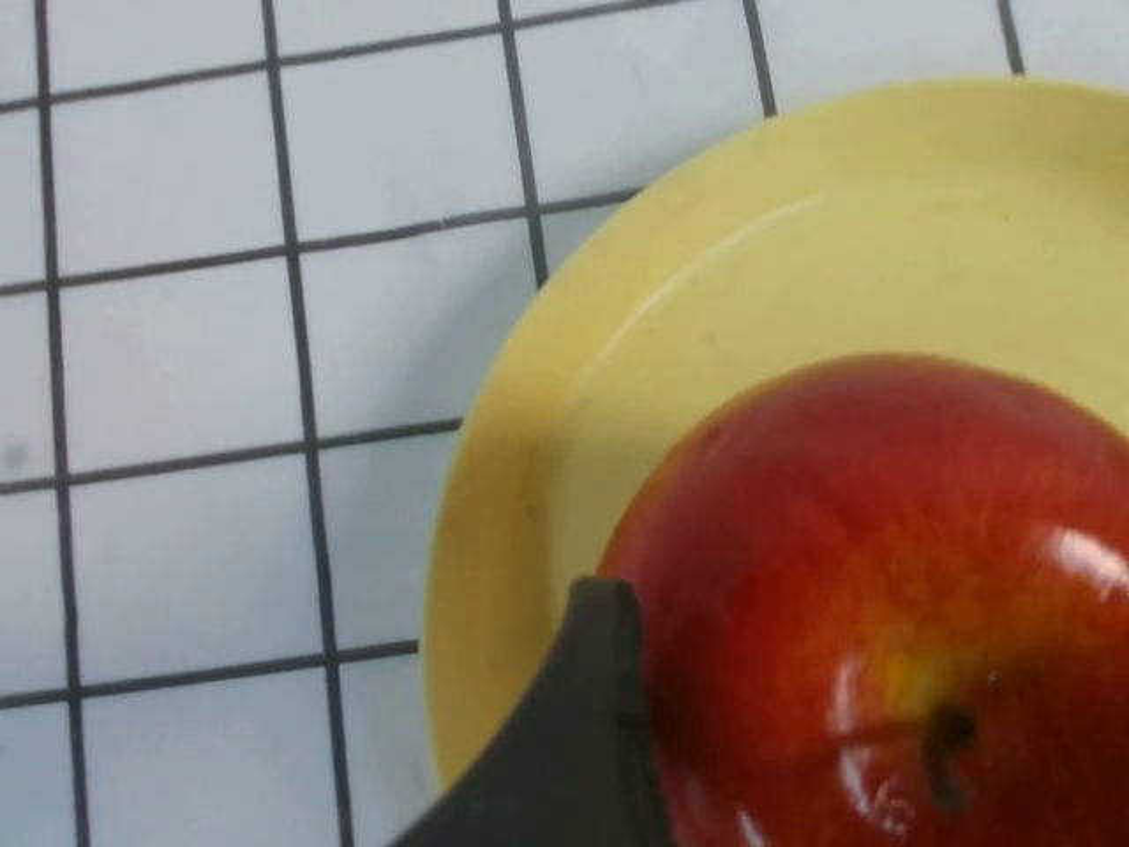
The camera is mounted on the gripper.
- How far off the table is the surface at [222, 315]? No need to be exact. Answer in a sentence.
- It's 0 cm up.
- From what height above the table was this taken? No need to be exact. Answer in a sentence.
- The camera is at 19 cm.
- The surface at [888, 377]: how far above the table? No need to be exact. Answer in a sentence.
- It's 7 cm up.
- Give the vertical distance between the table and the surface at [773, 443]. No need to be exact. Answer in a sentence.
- Its height is 7 cm.
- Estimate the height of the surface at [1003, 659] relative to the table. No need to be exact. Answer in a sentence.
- It's 8 cm up.
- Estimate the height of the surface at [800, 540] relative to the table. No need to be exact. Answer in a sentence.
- It's 8 cm up.
